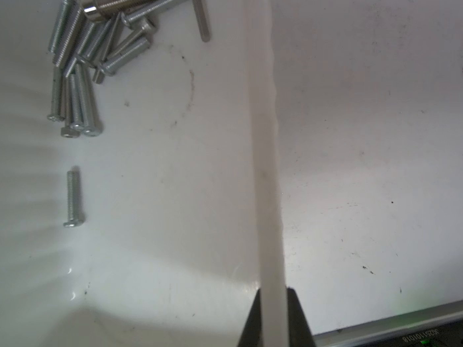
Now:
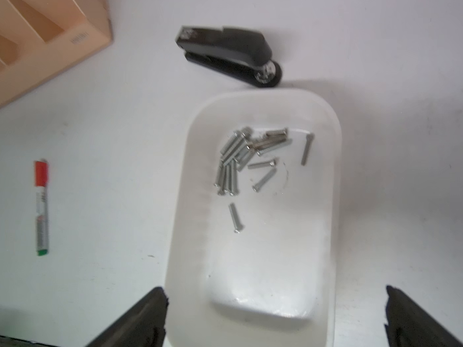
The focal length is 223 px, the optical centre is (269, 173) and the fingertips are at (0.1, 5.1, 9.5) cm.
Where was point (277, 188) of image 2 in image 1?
[177, 111]
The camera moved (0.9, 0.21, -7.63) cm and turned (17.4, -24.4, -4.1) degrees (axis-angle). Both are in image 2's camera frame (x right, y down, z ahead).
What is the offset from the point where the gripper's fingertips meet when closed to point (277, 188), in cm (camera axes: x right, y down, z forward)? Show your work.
In image 1: (177, 111)
Lens distortion: small
Without the rotation = (177, 111) rotated by (-17.4, 24.4, 4.1) degrees = (280, 181)
Disparity in y = 181 - 188 = -7 px, too small to triangulate
Depth ≈ 26.7 cm
Right of the camera ≈ 0.9 cm
Down from the camera ≈ 1.6 cm
From the fingertips = (right, down, depth) - fingertips = (0.9, 1.6, 26.7) - (0.1, 5.1, 9.5) = (0.8, -3.5, 17.2) cm
Would closing now pinch that exact spot? no
